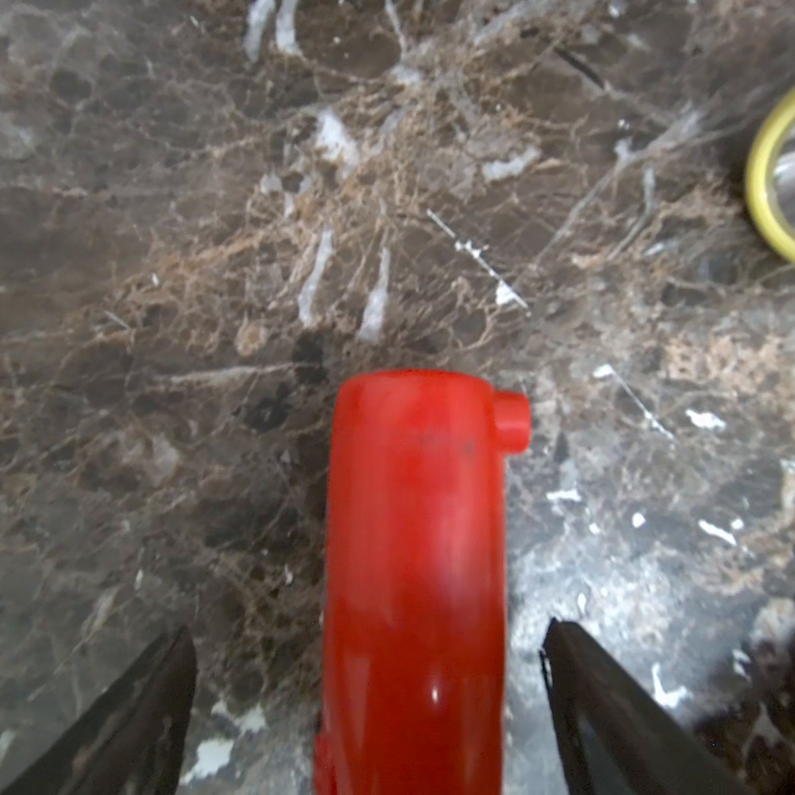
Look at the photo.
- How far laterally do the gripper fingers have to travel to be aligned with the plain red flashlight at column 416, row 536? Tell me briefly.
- 0.8 centimeters to the right, roughly.
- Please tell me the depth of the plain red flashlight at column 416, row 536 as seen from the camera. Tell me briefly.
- 7.7 centimeters, roughly.
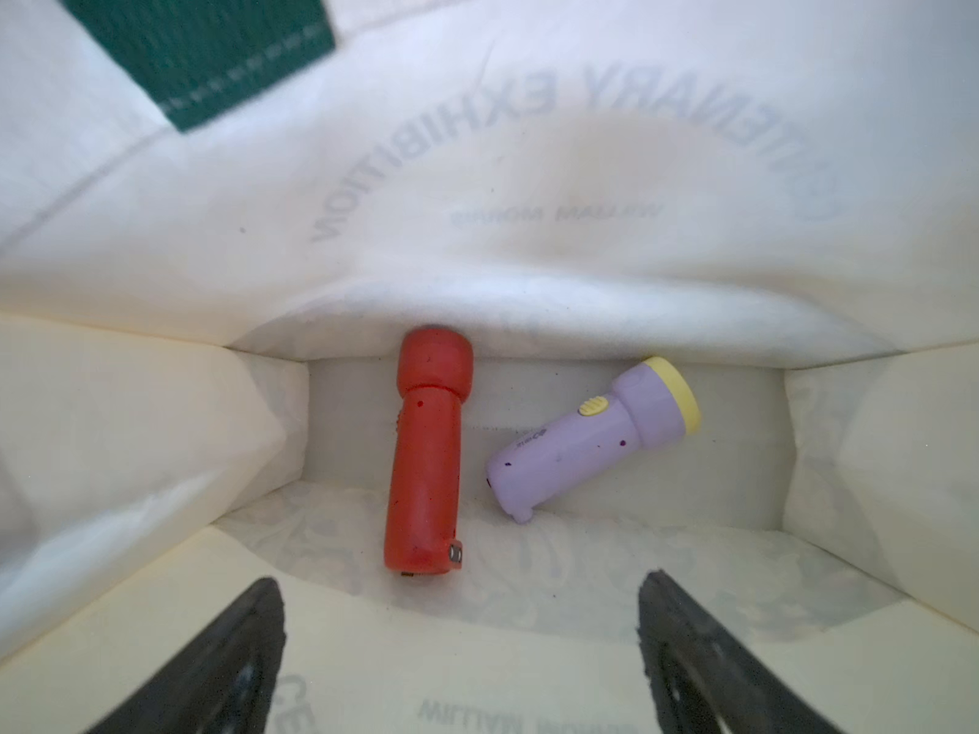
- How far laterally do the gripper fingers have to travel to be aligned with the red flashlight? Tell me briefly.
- 1.8 centimeters to the left, roughly.
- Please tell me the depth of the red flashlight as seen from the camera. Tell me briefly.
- 21.4 centimeters, roughly.
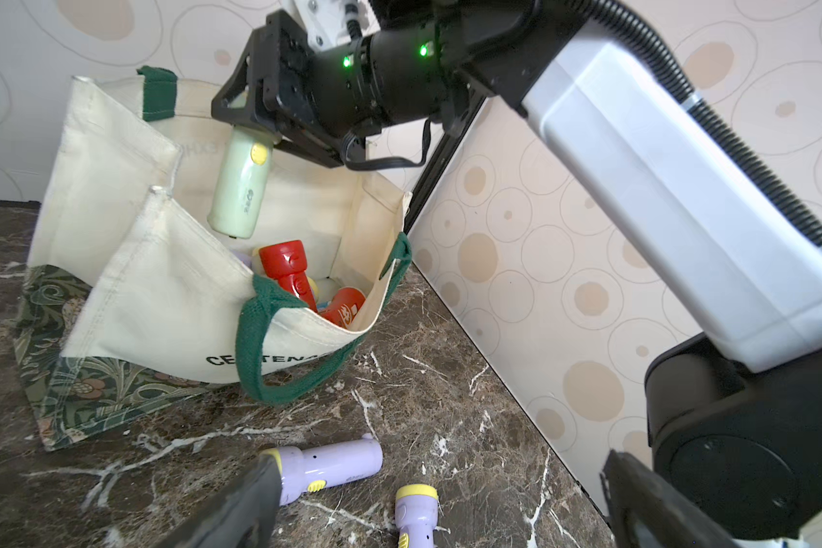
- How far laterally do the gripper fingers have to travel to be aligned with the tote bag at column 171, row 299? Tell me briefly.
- 17.6 centimeters to the left, roughly.
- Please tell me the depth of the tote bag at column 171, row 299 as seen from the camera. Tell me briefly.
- 21.3 centimeters, roughly.
